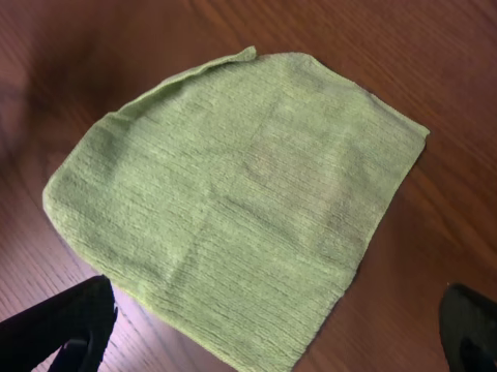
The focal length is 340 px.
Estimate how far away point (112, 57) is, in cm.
36.8
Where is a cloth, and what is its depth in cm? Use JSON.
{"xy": [218, 194], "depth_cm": 33.4}
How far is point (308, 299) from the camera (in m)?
0.312
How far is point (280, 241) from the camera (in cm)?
32.2
